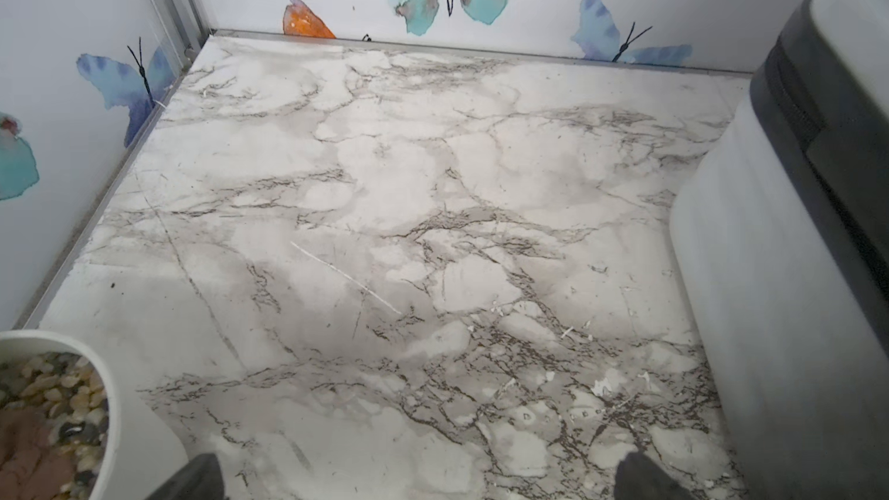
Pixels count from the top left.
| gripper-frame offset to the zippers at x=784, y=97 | Right: 6.6 inches, up: 2.5 inches, forward: 4.9 inches |
